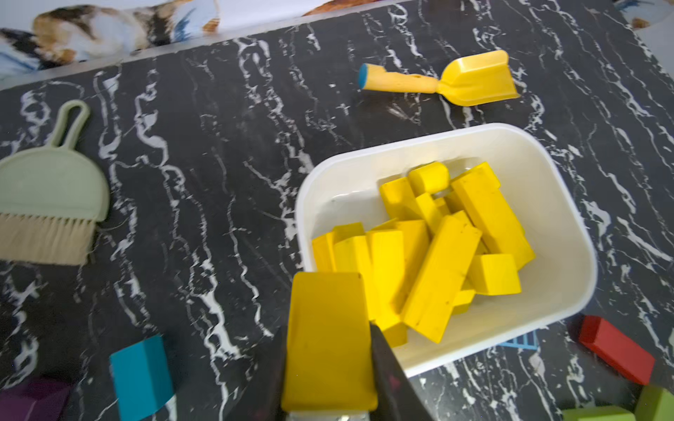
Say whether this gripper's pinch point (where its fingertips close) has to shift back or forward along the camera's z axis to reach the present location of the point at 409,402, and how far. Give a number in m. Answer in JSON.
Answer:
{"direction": "back", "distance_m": 0.034}

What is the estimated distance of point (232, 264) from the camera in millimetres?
231

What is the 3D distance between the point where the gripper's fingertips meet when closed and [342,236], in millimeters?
132

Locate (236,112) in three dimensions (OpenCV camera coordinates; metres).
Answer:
(-0.106, -0.099, 0.270)

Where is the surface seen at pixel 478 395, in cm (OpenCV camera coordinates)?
(14.2, 17.0, 22.4)

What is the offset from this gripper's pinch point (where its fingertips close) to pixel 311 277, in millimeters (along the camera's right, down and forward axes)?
(-8, -23, 2)

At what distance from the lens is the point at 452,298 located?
0.18m

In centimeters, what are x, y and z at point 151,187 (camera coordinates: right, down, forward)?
(-18.2, -1.6, 24.1)

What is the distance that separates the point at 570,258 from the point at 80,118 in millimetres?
489

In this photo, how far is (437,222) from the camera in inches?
8.41

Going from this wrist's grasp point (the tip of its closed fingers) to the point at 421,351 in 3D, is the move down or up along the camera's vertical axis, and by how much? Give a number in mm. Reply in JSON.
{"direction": "down", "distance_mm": 59}

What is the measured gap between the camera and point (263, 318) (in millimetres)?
222

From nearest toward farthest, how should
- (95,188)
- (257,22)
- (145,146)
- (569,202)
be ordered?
(569,202) → (95,188) → (145,146) → (257,22)

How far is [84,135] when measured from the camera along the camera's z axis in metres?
0.25

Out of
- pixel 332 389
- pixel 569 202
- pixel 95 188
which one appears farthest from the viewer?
pixel 95 188

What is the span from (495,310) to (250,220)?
0.25m

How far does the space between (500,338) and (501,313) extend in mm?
37

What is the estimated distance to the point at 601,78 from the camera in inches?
13.36

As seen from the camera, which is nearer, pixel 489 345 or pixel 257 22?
pixel 489 345

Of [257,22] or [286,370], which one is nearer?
[286,370]

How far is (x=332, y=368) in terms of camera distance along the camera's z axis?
7.6cm

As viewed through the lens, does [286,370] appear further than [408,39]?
No

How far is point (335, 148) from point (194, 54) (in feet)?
0.66

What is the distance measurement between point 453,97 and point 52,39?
468 mm

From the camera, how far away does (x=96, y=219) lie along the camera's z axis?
0.727 ft

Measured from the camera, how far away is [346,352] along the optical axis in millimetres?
79

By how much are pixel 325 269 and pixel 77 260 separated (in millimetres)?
224
